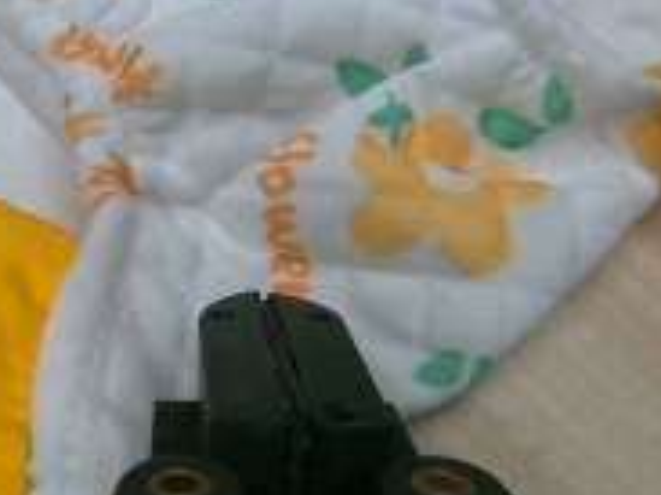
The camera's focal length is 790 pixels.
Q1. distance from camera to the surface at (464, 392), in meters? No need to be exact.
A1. Its depth is about 0.11 m.

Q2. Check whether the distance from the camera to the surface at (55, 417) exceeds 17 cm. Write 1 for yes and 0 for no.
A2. 0

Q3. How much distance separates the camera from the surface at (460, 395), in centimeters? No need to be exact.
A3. Close to 11 cm.

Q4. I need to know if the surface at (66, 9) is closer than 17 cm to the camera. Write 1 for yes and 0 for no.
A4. 1

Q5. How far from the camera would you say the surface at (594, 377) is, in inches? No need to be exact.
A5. 5 in from the camera.

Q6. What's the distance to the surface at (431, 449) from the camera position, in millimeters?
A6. Somewhere near 103 mm.

